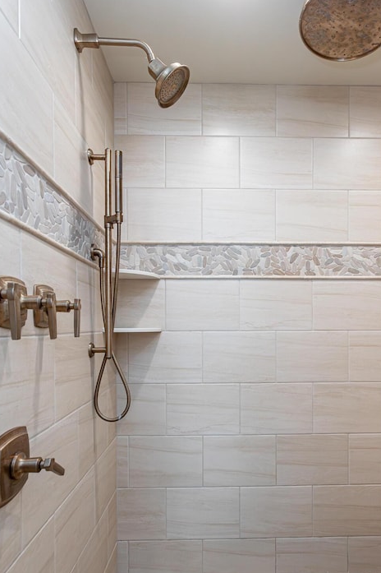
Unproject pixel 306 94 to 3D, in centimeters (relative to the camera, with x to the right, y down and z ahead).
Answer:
(57, -92, 217)

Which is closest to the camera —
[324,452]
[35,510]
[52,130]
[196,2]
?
[35,510]

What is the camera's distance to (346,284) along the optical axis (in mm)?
2080

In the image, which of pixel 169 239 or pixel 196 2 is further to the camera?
pixel 169 239

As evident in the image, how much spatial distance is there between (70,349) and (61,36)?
952mm

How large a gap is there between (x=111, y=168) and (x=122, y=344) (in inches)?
31.3

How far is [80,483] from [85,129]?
4.10 ft

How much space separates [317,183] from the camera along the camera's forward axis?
2.13 m

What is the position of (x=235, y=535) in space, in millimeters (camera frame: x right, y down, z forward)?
(215, 1199, 1973)

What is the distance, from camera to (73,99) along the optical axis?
1513 millimetres

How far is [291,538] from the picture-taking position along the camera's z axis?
1962 millimetres

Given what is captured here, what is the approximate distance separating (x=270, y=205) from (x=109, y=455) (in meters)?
1.39

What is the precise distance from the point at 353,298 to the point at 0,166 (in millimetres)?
1662

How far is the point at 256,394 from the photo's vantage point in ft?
6.70

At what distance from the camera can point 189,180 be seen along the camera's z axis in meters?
2.14

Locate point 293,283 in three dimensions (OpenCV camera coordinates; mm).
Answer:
(502, -13, 2081)

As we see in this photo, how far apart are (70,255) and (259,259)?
981mm

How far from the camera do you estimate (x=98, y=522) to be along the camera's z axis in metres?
1.66

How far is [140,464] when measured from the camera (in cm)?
203

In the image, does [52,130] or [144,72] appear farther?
[144,72]

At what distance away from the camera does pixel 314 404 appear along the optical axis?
6.66ft

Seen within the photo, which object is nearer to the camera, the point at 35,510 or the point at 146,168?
the point at 35,510

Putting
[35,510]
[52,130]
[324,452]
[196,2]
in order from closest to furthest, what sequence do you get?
[35,510]
[52,130]
[196,2]
[324,452]
